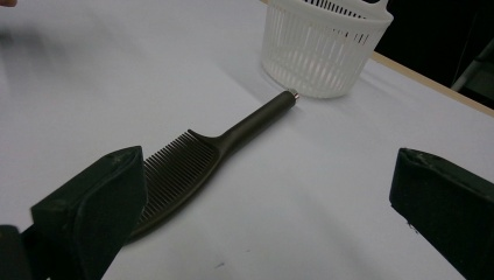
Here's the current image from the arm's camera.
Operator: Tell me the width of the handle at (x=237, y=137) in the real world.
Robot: Approx. 18 millimetres
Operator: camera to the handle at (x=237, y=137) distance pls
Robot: Approx. 212 millimetres
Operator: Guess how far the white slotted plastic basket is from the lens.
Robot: Approx. 242 millimetres
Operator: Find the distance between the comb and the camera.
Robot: Approx. 188 millimetres
